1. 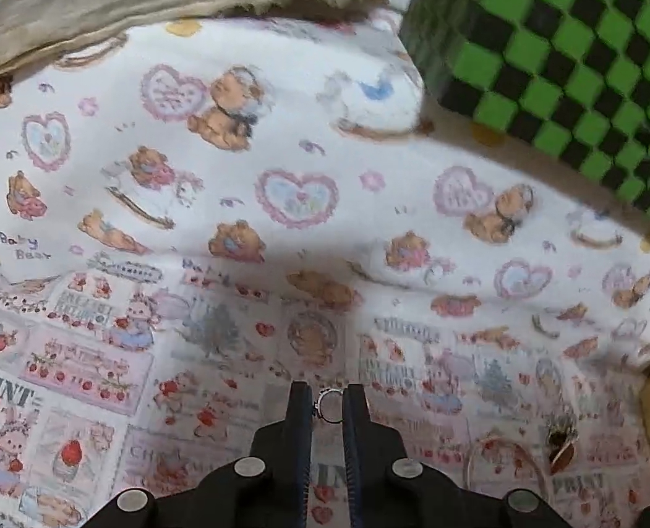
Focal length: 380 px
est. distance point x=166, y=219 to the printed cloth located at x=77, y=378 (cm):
9.3
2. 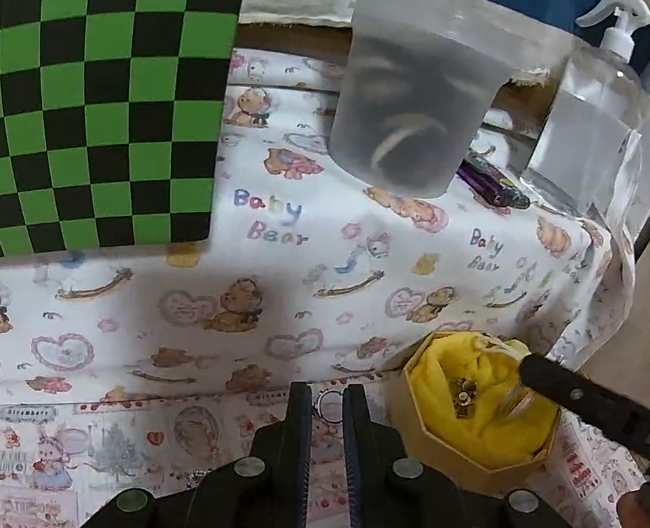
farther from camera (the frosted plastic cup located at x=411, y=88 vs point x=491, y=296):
point x=491, y=296
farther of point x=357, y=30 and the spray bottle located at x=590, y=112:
spray bottle located at x=590, y=112
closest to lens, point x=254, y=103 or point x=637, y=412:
point x=637, y=412
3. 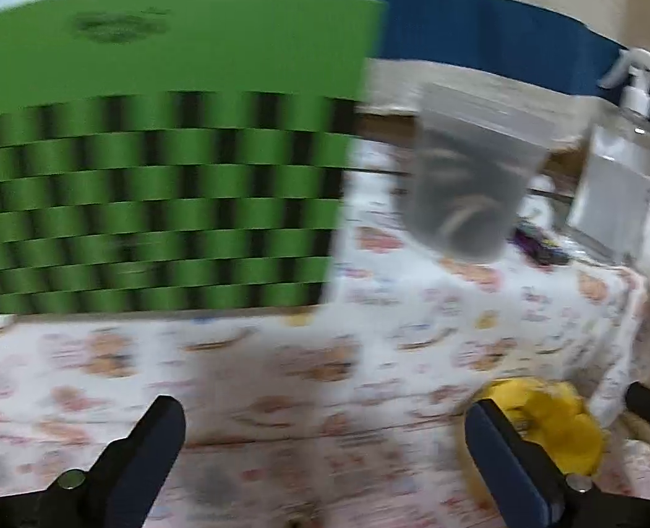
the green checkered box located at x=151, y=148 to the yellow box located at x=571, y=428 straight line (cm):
33.0
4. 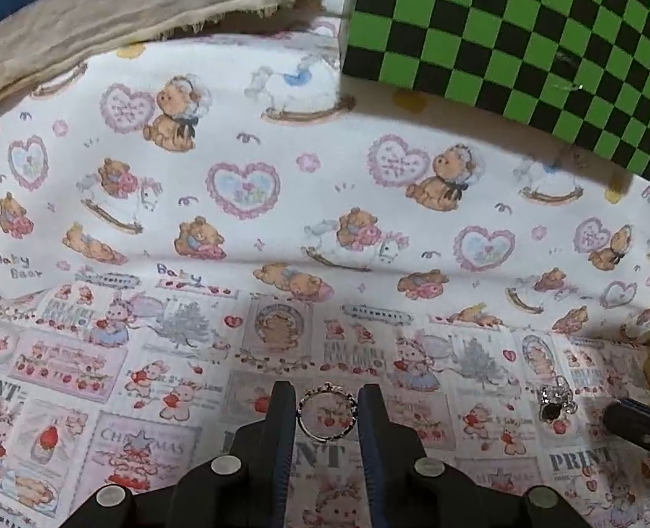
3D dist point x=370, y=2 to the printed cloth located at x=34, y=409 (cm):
23.3
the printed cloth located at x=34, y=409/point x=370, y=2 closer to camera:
point x=370, y=2
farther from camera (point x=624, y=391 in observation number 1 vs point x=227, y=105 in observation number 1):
point x=624, y=391 in observation number 1
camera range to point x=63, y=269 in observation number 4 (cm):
21.5
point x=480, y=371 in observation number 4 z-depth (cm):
20.8
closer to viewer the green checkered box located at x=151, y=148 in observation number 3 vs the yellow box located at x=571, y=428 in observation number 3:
green checkered box
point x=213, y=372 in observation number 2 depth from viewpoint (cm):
21.6
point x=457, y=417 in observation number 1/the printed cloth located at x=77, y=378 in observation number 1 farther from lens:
point x=457, y=417 in observation number 1
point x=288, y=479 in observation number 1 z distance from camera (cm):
7.2
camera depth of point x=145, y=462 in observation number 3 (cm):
7.7
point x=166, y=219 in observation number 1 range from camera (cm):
18.2
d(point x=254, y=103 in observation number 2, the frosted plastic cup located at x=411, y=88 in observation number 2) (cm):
10.9
